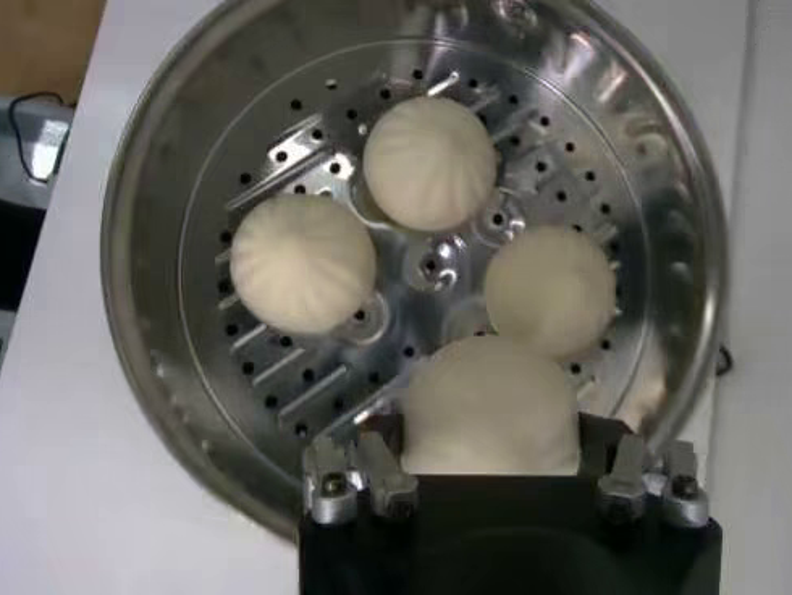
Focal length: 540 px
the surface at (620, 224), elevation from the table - 0.159m.
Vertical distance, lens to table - 0.464m.
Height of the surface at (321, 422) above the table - 0.148m.
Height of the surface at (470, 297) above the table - 0.148m.
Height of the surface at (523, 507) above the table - 0.336m.
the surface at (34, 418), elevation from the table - 0.000m.
